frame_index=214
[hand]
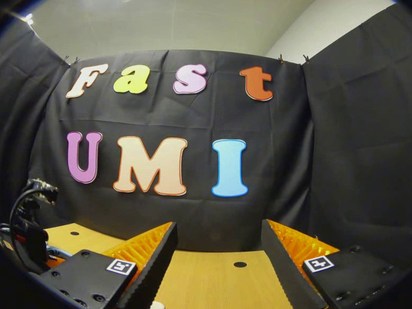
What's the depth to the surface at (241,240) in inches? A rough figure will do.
32 inches.
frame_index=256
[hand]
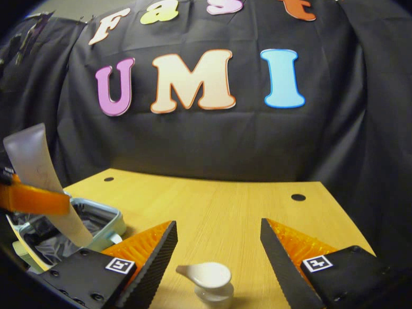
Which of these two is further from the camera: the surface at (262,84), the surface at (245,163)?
The surface at (245,163).
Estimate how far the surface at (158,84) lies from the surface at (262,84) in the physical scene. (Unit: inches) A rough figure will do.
19 inches.
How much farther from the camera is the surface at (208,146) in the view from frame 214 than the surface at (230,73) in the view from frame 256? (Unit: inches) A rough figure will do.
8 inches.
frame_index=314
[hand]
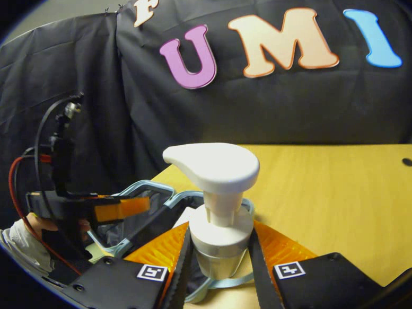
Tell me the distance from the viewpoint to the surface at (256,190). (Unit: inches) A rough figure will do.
20 inches.
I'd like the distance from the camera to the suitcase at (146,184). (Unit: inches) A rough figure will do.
23 inches.
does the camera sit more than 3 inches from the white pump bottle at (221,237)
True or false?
True.
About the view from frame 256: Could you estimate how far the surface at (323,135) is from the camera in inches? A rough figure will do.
27 inches.
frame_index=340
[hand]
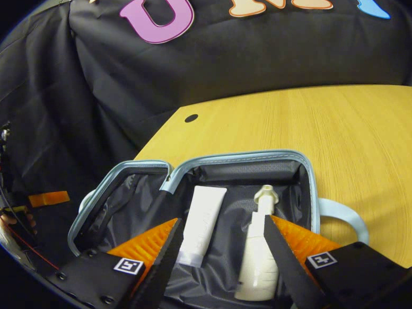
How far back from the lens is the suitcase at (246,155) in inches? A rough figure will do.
11 inches.
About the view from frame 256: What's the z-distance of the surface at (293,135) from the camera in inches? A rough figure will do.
28 inches.
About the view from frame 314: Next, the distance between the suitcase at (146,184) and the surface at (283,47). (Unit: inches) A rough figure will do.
32 inches.
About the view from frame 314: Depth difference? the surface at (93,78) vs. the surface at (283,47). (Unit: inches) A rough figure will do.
10 inches.
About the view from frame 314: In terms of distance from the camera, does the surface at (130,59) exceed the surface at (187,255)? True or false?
True.
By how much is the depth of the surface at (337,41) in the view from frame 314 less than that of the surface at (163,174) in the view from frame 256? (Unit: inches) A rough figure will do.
20 inches.
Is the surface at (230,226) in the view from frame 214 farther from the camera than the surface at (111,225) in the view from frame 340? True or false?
True.
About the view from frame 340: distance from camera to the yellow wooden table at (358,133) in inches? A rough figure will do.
12 inches.
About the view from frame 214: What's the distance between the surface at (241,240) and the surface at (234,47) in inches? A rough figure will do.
107 inches.
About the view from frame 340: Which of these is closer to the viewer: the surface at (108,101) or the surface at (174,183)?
The surface at (174,183).
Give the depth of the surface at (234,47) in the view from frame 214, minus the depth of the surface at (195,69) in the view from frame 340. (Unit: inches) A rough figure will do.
58 inches.
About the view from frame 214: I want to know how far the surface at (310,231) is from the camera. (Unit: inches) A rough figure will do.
29 inches.
